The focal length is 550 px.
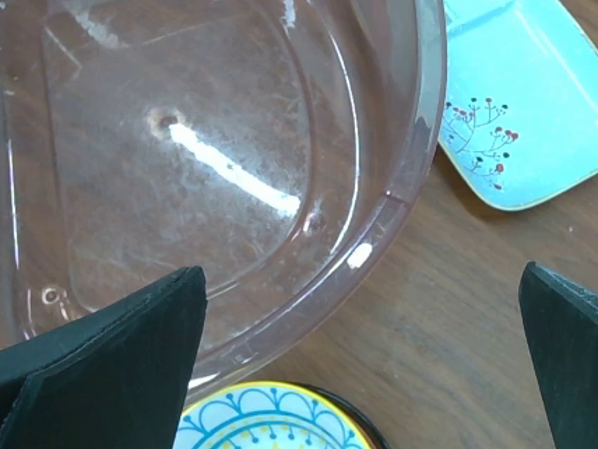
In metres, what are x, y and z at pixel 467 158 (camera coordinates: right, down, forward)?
(0.116, -0.045, 0.367)

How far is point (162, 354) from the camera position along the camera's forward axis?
123mm

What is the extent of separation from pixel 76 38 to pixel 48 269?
0.598ft

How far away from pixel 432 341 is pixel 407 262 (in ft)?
0.179

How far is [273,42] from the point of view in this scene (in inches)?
16.62

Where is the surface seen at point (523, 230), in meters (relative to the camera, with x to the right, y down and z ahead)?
(0.153, 0.004, 0.360)

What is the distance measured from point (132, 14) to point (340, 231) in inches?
9.58

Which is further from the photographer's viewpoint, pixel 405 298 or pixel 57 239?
pixel 57 239

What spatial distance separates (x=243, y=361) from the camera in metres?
0.211

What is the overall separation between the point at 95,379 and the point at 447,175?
1.049 ft

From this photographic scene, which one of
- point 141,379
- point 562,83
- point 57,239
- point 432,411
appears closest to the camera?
point 141,379

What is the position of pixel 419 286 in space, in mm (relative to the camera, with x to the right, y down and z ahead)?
(80, 41, 360)

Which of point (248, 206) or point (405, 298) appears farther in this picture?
point (248, 206)

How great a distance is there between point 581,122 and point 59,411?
37.5cm

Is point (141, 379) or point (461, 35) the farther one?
point (461, 35)

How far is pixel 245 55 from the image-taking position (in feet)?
1.386

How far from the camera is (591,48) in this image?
360mm

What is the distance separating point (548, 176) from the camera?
35.2 cm

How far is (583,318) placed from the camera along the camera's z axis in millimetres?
101

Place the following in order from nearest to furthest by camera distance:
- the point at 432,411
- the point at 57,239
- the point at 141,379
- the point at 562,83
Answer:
1. the point at 141,379
2. the point at 432,411
3. the point at 562,83
4. the point at 57,239

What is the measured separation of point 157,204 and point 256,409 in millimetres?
178

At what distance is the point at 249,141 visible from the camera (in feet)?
1.318

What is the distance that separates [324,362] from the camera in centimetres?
35.5
